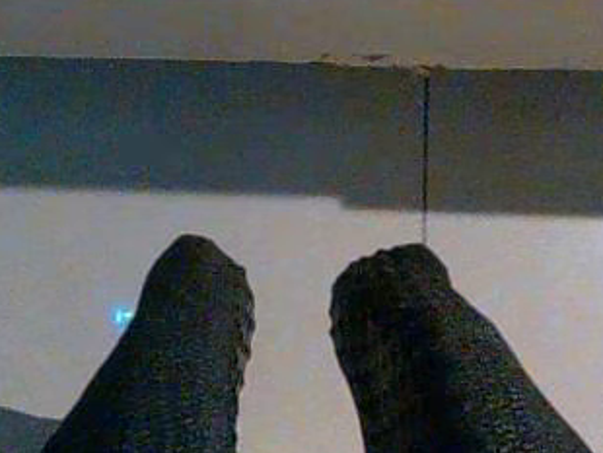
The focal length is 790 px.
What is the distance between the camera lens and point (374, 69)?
0.597 metres

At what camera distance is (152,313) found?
0.077 m

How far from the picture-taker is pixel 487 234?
0.603 meters

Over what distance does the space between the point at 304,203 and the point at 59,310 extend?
0.202 m

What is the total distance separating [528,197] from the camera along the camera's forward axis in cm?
60.8

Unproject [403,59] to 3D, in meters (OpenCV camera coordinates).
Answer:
(0.070, -0.116, 0.543)

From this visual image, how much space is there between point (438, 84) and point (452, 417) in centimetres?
55.6

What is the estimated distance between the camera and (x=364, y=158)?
594 mm

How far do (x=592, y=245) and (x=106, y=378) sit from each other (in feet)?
1.942

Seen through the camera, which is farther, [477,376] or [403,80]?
[403,80]

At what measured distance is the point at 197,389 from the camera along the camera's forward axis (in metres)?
0.068

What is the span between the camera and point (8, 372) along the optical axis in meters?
0.573

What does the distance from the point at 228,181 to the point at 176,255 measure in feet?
1.634

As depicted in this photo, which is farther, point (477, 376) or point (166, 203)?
point (166, 203)

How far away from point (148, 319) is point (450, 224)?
1.772ft

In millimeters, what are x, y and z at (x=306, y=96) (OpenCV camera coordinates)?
(3, -100, 592)

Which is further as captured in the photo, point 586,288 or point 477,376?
point 586,288

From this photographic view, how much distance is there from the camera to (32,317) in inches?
22.63

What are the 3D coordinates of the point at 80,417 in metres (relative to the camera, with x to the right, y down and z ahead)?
(-0.019, 0.017, 0.067)

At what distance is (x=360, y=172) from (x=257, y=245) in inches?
3.79

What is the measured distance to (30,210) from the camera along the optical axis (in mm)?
576
